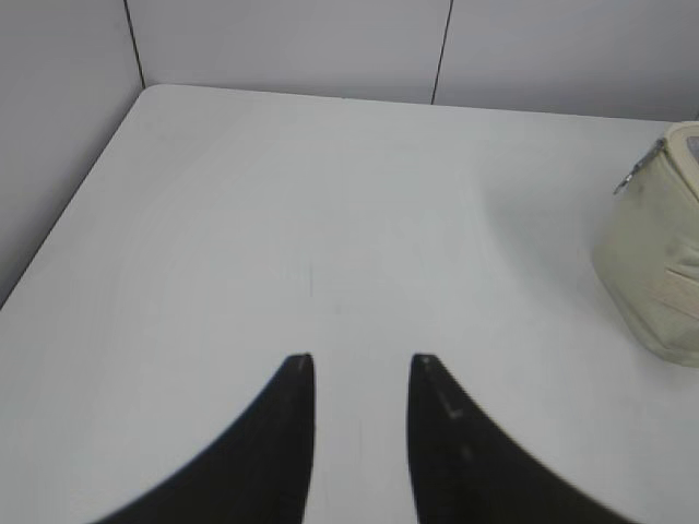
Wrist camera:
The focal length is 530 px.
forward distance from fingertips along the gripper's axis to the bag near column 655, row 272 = 27 cm
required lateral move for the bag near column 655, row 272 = Right
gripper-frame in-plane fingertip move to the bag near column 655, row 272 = 22 cm to the right, 9 cm down
